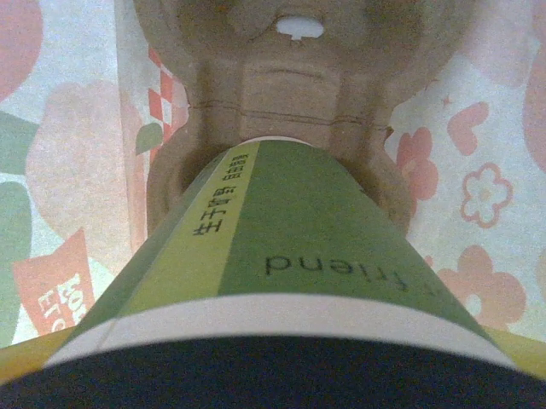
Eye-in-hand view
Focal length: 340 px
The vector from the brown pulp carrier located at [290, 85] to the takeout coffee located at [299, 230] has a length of 10.2 cm.
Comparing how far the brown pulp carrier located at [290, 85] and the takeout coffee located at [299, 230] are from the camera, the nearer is the takeout coffee.
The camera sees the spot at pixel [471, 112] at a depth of 15.6 cm.
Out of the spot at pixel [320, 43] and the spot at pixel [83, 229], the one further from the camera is the spot at pixel [83, 229].
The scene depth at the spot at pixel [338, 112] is 15.6 cm.
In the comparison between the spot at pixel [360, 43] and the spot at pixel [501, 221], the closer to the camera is the spot at pixel [360, 43].
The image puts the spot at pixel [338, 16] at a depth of 14.5 cm.
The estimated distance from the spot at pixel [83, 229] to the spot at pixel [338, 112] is 15.7 cm.
